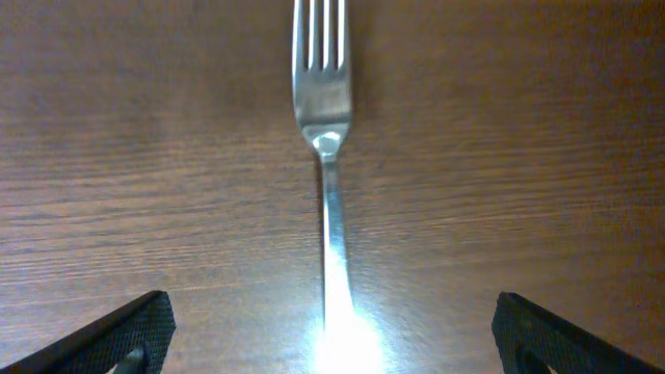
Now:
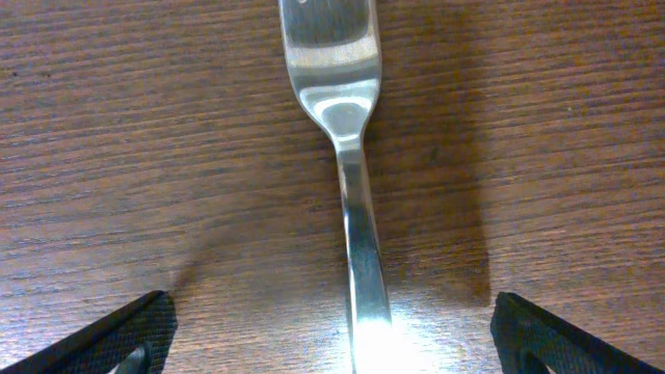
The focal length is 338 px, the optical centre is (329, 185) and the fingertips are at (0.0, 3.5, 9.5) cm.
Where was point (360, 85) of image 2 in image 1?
[339, 125]
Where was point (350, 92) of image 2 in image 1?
[333, 128]
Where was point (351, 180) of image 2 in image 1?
[330, 185]
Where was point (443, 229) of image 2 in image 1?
[386, 213]
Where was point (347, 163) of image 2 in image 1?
[329, 173]
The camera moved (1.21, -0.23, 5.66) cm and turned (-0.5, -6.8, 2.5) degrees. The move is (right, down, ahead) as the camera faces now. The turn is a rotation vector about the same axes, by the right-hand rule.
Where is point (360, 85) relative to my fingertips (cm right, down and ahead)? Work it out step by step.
Match in image 1: (339, 125)
Lens distortion: small
With the camera's turn undone = (339, 125) rotated by (0.5, 6.8, -2.5) degrees = (377, 120)
Disparity in y = 120 - 85 = 35 px
Pixels from centre = 120 - 185 = -65 px
Depth = (focal length * move down - pixels from centre * move ahead) / disparity = (338 * (-0.23) - (-65) * 5.66) / 35 = (-77.74 - (-367.9)) / 35 = 290.16 / 35 = 8.3 cm
Right of the camera = (x - centre x) * depth / focal length = (360 - 329) * 8.3 / 338 = 0.8 cm
Down from the camera = (y - centre y) * depth / focal length = (85 - 185) * 8.3 / 338 = -2.5 cm
Offset = (right, down, depth) - fingertips = (0.8, -2.5, 8.3) - (0.0, 3.5, 9.5) = (0.8, -6.0, -1.2) cm
Would the fingertips close on that exact spot? no
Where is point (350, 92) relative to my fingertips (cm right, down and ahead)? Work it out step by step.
Match in image 1: (333, 128)
Lens distortion: small
With the camera's turn undone = (333, 128) rotated by (0.5, 6.8, -2.5) degrees = (371, 123)
Disparity in y = 123 - 92 = 31 px
Pixels from centre = 123 - 185 = -62 px
Depth = (focal length * move down - pixels from centre * move ahead) / disparity = (338 * (-0.23) - (-62) * 5.66) / 31 = (-77.74 - (-350.92)) / 31 = 273.18 / 31 = 8.8 cm
Right of the camera = (x - centre x) * depth / focal length = (350 - 329) * 8.8 / 338 = 0.5 cm
Down from the camera = (y - centre y) * depth / focal length = (92 - 185) * 8.8 / 338 = -2.4 cm
Offset = (right, down, depth) - fingertips = (0.5, -2.4, 8.8) - (0.0, 3.5, 9.5) = (0.5, -5.9, -0.7) cm
Would the fingertips close on that exact spot? no
